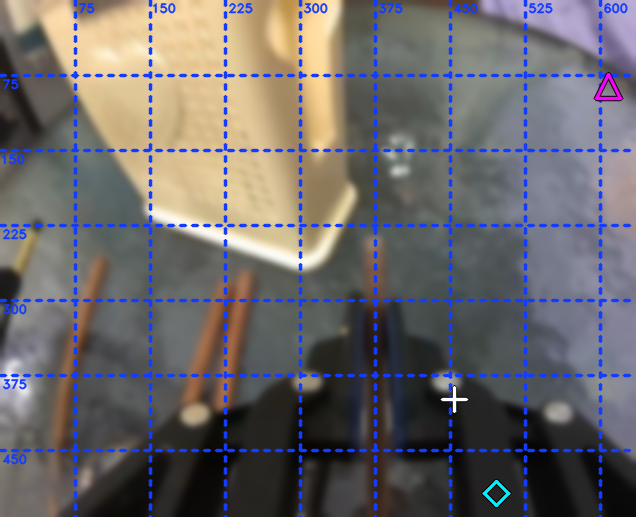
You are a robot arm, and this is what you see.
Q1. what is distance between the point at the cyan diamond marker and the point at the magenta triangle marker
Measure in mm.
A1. 394mm.

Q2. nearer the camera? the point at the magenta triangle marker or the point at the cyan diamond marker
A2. The point at the cyan diamond marker.

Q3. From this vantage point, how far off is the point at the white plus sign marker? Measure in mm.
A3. 73mm.

